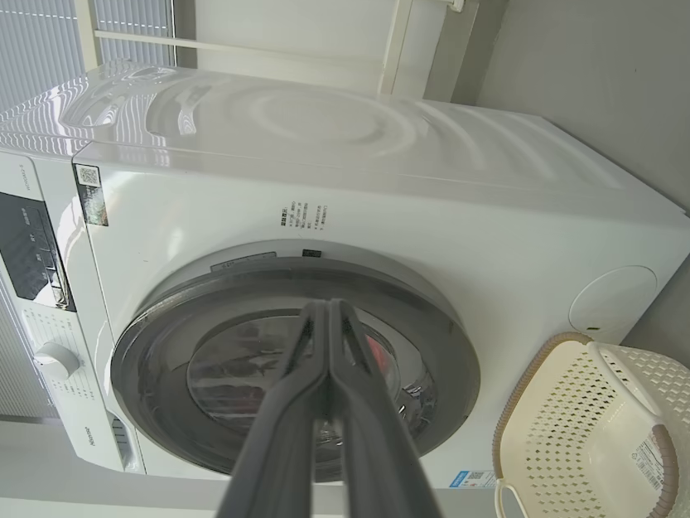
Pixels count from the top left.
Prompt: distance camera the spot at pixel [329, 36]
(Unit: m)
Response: 1.329 metres

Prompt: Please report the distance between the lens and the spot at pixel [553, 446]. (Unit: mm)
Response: 649 millimetres

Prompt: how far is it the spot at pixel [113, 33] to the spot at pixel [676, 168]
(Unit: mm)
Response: 1416 millimetres

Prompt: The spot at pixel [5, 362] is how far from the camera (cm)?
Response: 189.2 centimetres

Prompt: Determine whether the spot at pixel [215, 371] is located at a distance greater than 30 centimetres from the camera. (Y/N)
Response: Y

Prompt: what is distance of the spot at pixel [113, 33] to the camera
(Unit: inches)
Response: 46.9 inches

